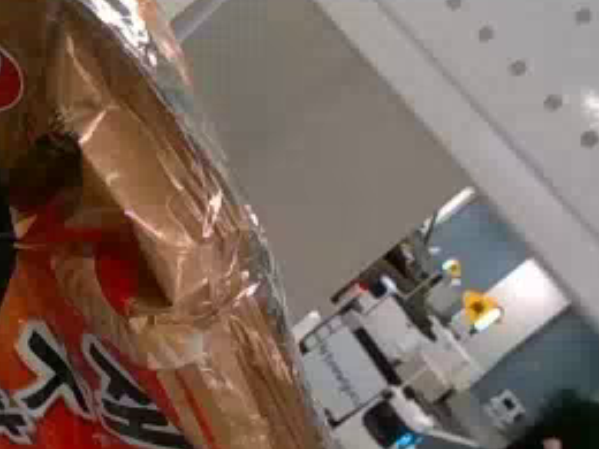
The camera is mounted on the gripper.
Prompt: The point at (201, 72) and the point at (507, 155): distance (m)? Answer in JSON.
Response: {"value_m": 1.303}

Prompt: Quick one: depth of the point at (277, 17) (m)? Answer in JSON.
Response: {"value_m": 1.507}

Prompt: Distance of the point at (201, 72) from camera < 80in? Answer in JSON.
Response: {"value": true}

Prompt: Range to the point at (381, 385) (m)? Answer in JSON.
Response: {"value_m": 4.104}

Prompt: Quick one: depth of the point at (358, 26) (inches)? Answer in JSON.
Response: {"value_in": 11.7}

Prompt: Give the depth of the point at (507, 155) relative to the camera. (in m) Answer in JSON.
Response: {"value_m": 0.269}

